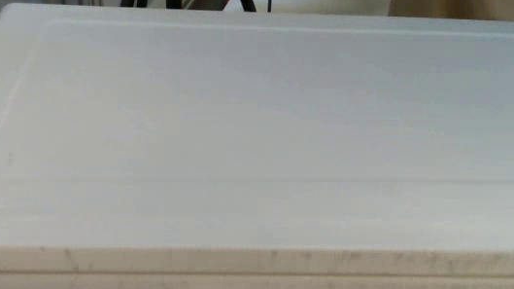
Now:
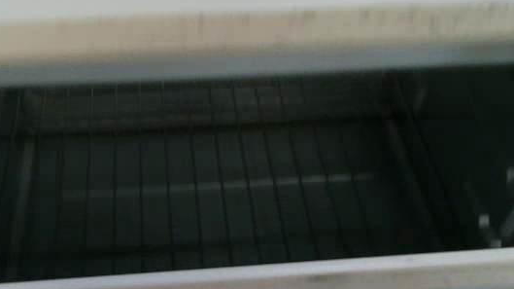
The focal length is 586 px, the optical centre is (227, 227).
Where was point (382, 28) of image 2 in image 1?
[411, 267]
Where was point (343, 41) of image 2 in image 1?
[380, 273]
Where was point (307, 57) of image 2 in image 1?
[351, 283]
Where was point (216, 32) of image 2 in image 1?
[284, 262]
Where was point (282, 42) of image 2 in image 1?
[333, 271]
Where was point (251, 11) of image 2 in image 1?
[312, 250]
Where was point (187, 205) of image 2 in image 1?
out of view
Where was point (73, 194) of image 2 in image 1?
out of view
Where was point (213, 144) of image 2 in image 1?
out of view
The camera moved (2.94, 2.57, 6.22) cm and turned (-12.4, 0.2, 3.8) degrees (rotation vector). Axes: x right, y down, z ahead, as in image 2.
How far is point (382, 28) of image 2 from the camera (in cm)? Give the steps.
Same point in image 1: (411, 267)
Lens distortion: small
With the camera's turn undone = (411, 267) rotated by (12.4, -0.2, -3.8) degrees = (409, 127)
Parallax in y = 127 - 28 = 99 px
Pixels from centre = 127 - 227 = -100 px
Depth = (focal length * move down - pixels from centre * move ahead) / parallax = (586 * 2.57 - (-100) * 6.22) / 99 = (1506.02 - (-622)) / 99 = 2128.02 / 99 = 21.5 cm
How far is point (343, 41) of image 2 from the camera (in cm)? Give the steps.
Same point in image 1: (380, 273)
Lens distortion: small
With the camera's turn undone = (380, 273) rotated by (12.4, -0.2, -3.8) degrees = (378, 135)
Parallax in y = 135 - 41 = 94 px
Pixels from centre = 135 - 227 = -92 px
Depth = (focal length * move down - pixels from centre * move ahead) / parallax = (586 * 2.57 - (-92) * 6.22) / 94 = (1506.02 - (-572.24)) / 94 = 2078.26 / 94 = 22.1 cm
